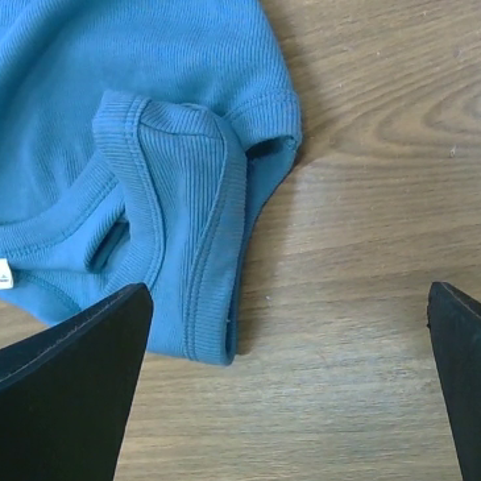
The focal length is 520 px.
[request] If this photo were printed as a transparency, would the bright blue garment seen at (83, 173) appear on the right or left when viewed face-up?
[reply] left
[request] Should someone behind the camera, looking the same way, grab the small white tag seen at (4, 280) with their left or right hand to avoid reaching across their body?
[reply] left
